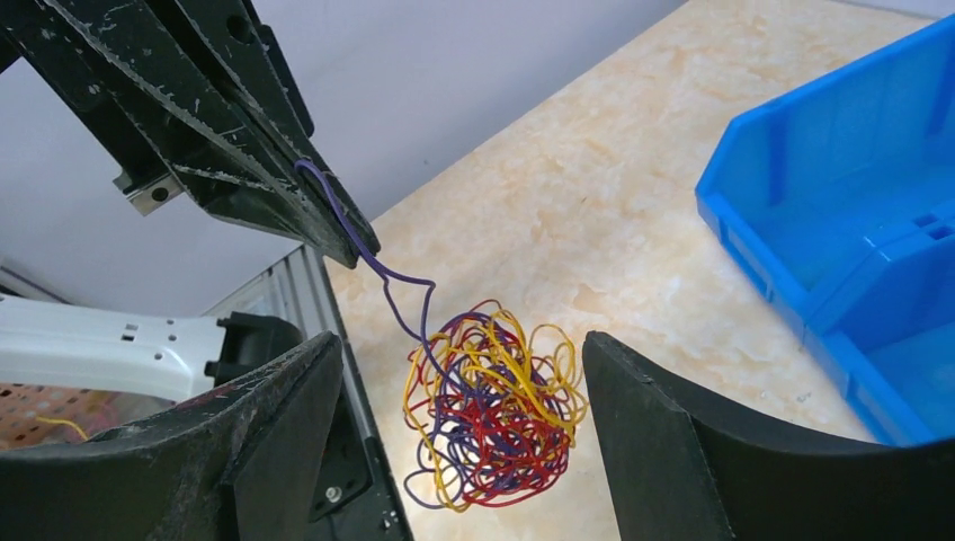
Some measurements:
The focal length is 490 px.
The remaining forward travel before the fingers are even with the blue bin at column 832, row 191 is 0.25 meters.
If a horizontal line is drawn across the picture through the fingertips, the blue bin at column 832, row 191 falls above it.
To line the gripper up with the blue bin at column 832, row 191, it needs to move 0.32 meters to the right.
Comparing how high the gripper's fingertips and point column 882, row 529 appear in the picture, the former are higher.
